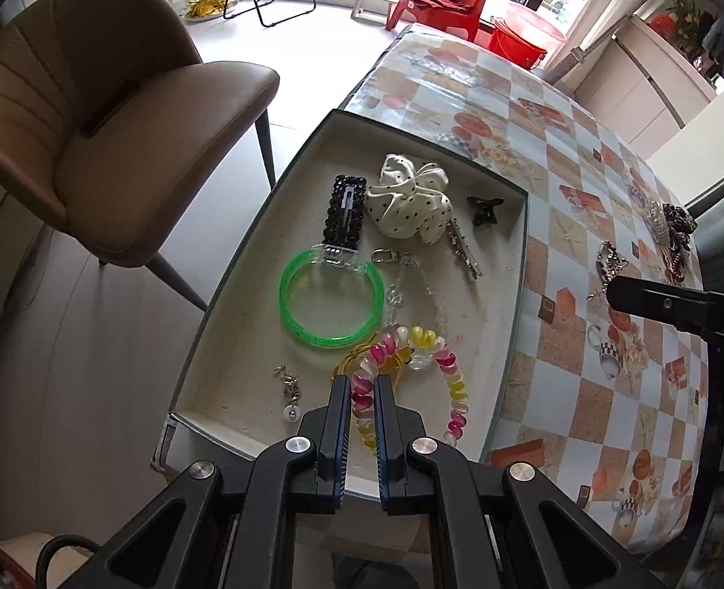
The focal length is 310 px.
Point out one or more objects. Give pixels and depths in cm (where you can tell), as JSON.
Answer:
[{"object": "pink-yellow beaded bracelet", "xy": [454, 383]}, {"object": "shallow grey tray", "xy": [504, 343], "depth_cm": 22.5}]

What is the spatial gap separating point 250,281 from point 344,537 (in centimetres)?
20.8

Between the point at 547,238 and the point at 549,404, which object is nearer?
the point at 549,404

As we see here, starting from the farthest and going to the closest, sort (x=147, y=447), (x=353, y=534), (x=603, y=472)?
(x=147, y=447), (x=603, y=472), (x=353, y=534)

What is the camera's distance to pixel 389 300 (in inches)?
9.49

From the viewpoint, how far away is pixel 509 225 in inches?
11.24

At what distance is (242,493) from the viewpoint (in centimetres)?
5.9

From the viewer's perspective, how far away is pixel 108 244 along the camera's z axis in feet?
1.134

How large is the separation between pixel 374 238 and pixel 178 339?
0.714m

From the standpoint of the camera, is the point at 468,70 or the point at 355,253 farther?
the point at 468,70

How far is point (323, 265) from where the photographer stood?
24.2 centimetres

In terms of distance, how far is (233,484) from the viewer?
61mm

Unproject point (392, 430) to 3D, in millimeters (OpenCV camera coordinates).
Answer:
(9, 38, 82)

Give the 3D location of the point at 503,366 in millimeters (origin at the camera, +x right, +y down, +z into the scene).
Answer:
(105, 53, 212)

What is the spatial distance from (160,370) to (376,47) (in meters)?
1.738

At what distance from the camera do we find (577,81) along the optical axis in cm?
123.6

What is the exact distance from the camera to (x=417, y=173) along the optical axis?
0.265m

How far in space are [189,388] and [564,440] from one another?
325 mm
